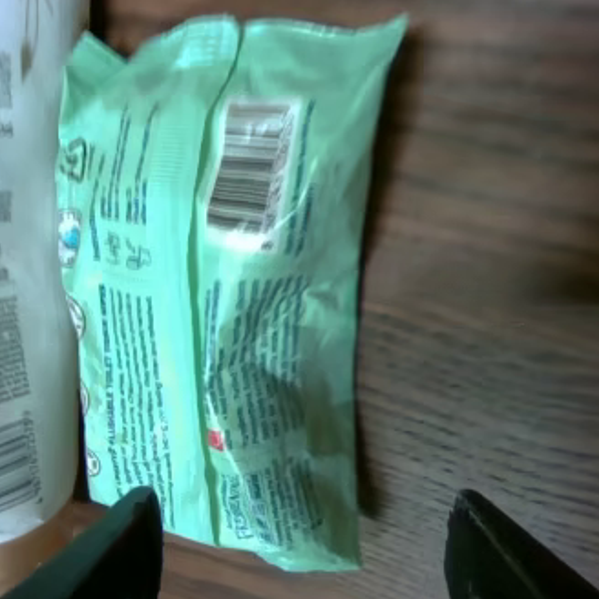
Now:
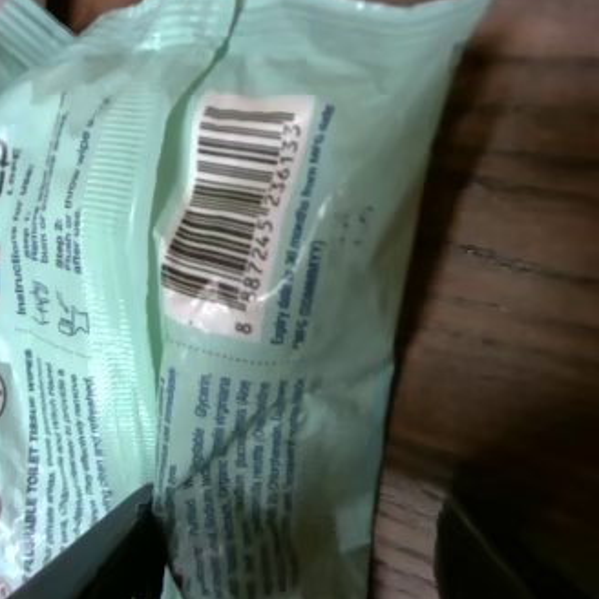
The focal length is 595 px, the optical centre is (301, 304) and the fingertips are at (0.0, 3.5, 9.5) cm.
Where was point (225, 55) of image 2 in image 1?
[236, 71]
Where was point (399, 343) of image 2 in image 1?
[363, 247]
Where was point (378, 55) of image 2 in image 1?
[338, 65]
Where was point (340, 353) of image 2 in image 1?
[325, 260]
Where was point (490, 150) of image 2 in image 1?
[420, 107]
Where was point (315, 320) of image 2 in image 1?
[309, 235]
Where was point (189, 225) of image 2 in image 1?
[221, 185]
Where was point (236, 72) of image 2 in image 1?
[245, 81]
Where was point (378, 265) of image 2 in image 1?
[348, 198]
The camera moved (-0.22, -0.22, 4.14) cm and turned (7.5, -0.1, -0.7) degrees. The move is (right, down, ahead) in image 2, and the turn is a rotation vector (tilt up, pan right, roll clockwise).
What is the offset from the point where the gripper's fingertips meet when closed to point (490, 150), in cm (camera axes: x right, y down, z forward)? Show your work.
Same point in image 1: (420, 107)
Lens distortion: small
Without the rotation = (420, 107) rotated by (-7.5, 0.1, 0.7) degrees = (419, 192)
Shift in x = 419 - 490 = -71 px
Pixels from centre = 419 - 301 = 118 px
Depth = (focal length * move right - pixels from centre * move ahead) / shift = (595 * (-0.22) - 118 * 4.14) / (-71) = (-130.9 - 488.52) / (-71) = -619.42 / (-71) = 8.7 cm
Right of the camera = (x - centre x) * depth / focal length = (490 - 301) * 8.7 / 595 = 2.8 cm
Down from the camera = (y - centre y) * depth / focal length = (150 - 304) * 8.7 / 595 = -2.3 cm
Offset = (right, down, depth) - fingertips = (2.8, -2.3, 8.7) - (0.0, 3.5, 9.5) = (2.8, -5.8, -0.8) cm
If I closed now, would that point be between the fingertips? no
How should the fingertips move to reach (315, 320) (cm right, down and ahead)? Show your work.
Same point in image 1: (309, 235)
Lens distortion: small
Without the rotation = (309, 235) rotated by (-7.5, 0.1, 0.7) degrees = (310, 313)
Shift in y = 313 - 320 = -7 px, too small to triangulate
Depth by eye ≈ 7.9 cm
Right of the camera = (x - centre x) * depth / focal length = (315 - 301) * 7.9 / 595 = 0.2 cm
Down from the camera = (y - centre y) * depth / focal length = (320 - 304) * 7.9 / 595 = 0.2 cm
Offset = (right, down, depth) - fingertips = (0.2, 0.2, 7.9) - (0.0, 3.5, 9.5) = (0.2, -3.3, -1.6) cm
If I closed now, would that point be between the fingertips? no
